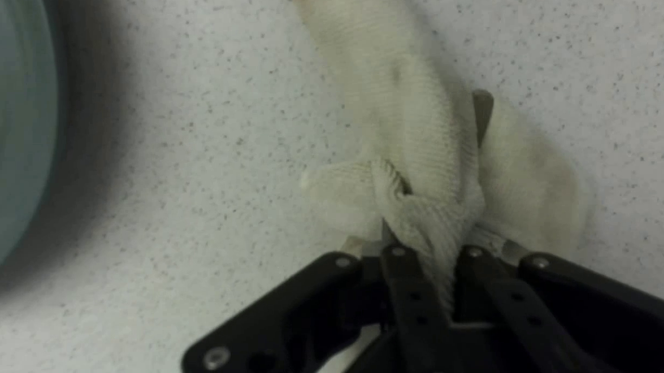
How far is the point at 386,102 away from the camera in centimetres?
16.5

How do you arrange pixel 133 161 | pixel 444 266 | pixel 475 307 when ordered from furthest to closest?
pixel 133 161
pixel 444 266
pixel 475 307

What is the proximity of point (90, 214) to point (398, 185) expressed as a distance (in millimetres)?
159

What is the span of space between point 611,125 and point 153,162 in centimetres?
22.8

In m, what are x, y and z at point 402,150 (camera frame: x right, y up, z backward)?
(0.029, 0.015, -0.162)

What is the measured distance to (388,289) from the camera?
0.103 meters

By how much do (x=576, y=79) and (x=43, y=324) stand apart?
309 mm

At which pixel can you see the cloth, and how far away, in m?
(423,117), 0.152 m

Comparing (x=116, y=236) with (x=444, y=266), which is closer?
(x=444, y=266)

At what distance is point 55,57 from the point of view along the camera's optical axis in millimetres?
157

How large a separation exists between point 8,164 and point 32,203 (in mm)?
33

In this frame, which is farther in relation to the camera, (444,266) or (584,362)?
(444,266)

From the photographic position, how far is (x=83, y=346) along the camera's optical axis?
0.753ft

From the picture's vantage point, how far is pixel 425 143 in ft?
0.495

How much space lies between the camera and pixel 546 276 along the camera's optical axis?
0.113 metres

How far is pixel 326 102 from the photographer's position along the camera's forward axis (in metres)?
0.191

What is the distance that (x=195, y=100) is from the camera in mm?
190

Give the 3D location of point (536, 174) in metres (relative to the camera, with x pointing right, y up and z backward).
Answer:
(0.090, 0.006, -0.174)
